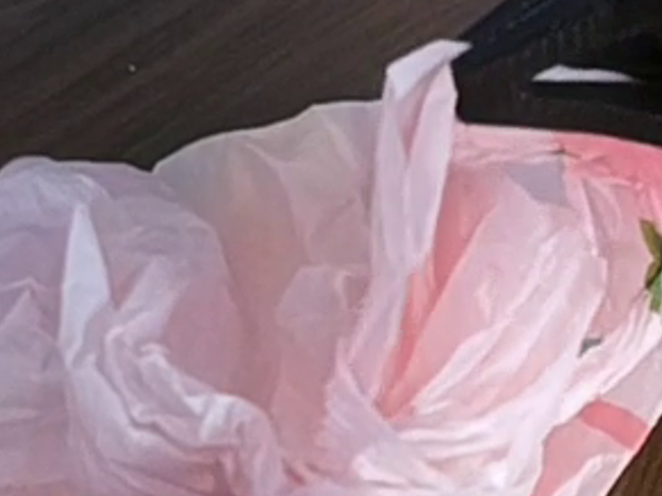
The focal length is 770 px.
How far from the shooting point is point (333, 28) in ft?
1.359

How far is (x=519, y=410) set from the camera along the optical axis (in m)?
0.110

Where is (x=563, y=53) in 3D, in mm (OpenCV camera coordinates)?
(46, -37, 142)

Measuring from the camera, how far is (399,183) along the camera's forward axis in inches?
5.28

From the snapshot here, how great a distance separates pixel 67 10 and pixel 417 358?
295 mm

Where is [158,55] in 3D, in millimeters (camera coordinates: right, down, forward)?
(-83, -92, 353)

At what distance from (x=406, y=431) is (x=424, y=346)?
16 mm

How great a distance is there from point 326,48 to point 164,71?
0.097 m

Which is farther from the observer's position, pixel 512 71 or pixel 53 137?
pixel 53 137

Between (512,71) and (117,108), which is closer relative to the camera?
(512,71)

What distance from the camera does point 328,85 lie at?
1.299 feet

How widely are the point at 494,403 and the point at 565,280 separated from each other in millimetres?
28

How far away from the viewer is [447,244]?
0.433 feet

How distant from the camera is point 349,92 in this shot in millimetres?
401

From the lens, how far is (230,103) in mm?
363

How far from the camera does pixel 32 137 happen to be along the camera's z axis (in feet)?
1.005

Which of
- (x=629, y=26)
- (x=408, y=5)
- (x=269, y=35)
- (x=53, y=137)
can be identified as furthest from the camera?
(x=408, y=5)
